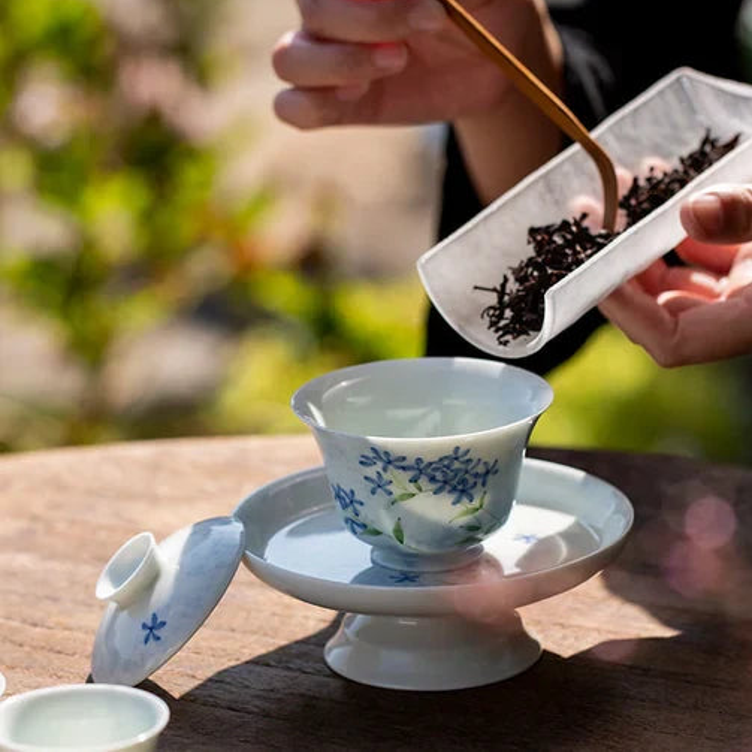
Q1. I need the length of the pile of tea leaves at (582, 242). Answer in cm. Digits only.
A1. 12.0

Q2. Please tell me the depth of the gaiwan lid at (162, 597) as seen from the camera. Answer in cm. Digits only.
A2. 65.3

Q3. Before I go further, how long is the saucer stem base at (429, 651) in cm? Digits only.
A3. 7.3

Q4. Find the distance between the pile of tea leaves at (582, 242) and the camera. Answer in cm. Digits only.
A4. 77.7

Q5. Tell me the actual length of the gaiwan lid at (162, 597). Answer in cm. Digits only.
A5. 6.9

